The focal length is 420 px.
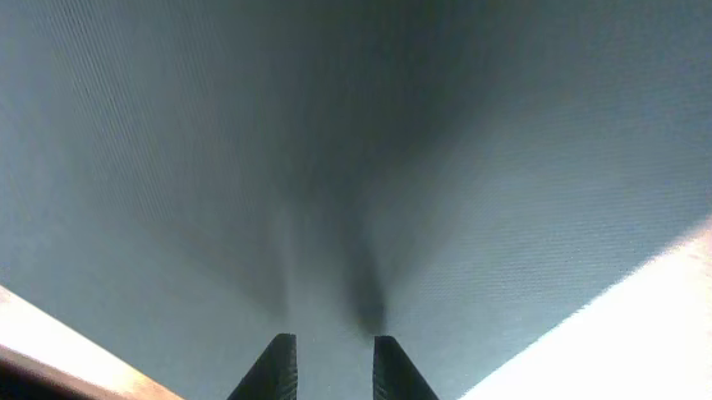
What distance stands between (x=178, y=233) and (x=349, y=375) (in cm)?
5.9

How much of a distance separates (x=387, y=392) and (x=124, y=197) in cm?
7.5

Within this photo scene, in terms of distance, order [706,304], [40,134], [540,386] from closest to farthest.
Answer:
[40,134] < [706,304] < [540,386]

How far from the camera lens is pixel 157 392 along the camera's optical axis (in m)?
0.253

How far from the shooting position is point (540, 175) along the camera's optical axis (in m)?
0.082

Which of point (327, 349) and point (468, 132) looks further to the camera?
point (327, 349)

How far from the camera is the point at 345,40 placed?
75 millimetres

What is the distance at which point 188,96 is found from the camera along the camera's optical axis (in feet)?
0.275

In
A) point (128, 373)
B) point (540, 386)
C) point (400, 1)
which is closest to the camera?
point (400, 1)

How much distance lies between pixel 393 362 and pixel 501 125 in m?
0.048

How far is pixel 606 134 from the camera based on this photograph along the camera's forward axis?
0.077m

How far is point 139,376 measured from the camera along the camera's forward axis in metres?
0.248

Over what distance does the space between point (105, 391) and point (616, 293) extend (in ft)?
0.985

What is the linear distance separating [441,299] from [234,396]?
0.053 m

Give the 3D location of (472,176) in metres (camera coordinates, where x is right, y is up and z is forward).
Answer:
(0.023, 0.005, 0.084)

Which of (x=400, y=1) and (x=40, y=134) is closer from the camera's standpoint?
(x=400, y=1)

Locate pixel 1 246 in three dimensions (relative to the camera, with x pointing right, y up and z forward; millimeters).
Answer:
(-99, -13, 109)

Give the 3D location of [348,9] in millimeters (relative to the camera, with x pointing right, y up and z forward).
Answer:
(-1, 33, 73)

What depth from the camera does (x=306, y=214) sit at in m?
0.093

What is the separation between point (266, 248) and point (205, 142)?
2.8 cm

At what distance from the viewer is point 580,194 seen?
83 millimetres

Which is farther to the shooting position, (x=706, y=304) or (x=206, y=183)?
(x=706, y=304)

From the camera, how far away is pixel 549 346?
0.648 ft
